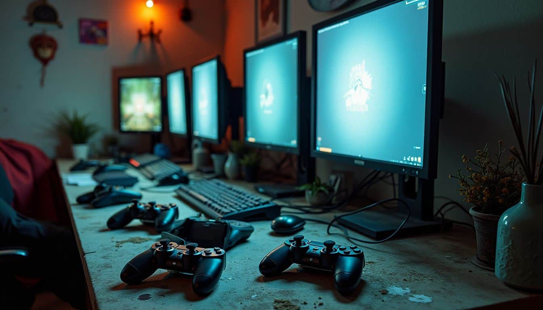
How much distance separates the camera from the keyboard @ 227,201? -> The depth is 58.1 inches.
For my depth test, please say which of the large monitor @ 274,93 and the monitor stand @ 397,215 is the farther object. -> The large monitor, by depth.
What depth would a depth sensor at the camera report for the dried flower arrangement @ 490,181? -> Its depth is about 42.0 inches.
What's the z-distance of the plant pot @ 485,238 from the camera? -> I'd estimate 42.1 inches.
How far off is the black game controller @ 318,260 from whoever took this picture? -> The black game controller @ 318,260 sits about 40.4 inches away.
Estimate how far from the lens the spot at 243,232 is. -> About 47.3 inches.
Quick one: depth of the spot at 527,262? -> Roughly 37.7 inches.
